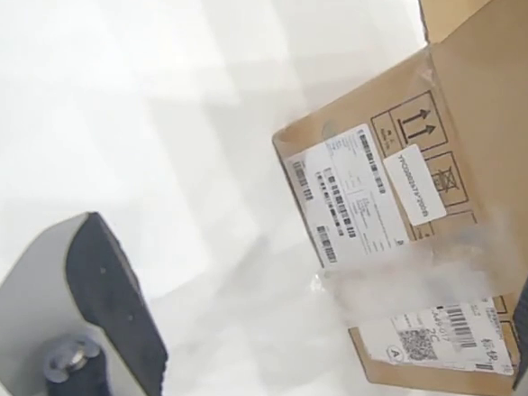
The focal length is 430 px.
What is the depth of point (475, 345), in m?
0.295
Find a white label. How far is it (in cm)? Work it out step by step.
Position in the image: (410, 174)
Endpoints: (399, 151), (430, 220)
Apparent span = sqrt((430 - 399)^2 + (220 - 151)^2) = 76 px
Physical span: about 5.0 cm
Distance = focal length * physical span / apparent span = 430 * 5.0 / 76 = 28.3 cm
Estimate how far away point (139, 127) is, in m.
0.290
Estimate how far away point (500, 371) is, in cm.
28.8
